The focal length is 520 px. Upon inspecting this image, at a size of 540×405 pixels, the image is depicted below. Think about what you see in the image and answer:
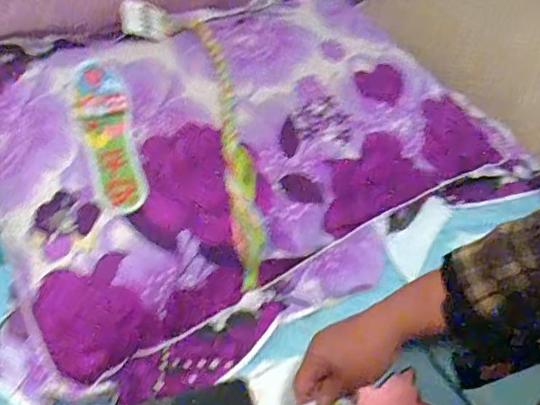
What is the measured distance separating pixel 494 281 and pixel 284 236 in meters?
0.300

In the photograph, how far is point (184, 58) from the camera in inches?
28.08

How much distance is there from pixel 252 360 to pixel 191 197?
0.653 feet

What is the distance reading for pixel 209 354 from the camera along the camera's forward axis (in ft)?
1.931

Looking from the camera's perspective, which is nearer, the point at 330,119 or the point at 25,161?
the point at 25,161

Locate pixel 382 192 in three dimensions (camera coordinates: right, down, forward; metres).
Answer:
(0.152, -0.014, 0.718)

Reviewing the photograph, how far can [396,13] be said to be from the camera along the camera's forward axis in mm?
1131

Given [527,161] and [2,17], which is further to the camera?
[527,161]

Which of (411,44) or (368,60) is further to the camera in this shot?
(411,44)

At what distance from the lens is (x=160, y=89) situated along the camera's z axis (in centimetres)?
66.9

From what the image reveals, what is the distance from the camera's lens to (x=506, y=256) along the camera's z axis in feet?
1.290

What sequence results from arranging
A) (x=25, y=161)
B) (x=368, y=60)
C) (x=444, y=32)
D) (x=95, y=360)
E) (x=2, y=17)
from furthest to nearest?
(x=444, y=32) > (x=368, y=60) > (x=2, y=17) > (x=25, y=161) > (x=95, y=360)

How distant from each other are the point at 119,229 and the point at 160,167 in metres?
0.088

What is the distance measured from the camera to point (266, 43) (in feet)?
2.525

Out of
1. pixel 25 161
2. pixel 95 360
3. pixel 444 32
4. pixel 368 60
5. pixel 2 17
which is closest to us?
pixel 95 360

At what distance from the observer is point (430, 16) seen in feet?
3.514

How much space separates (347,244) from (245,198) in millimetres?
154

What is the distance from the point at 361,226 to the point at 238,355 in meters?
0.237

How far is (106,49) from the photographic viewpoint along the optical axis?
2.250 feet

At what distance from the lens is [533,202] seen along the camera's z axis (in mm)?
783

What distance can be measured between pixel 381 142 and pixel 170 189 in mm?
302

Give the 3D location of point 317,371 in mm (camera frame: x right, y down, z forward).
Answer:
(43, 155, 483)

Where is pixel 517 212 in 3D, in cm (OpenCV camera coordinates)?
(36.5, 1.4, 78.2)
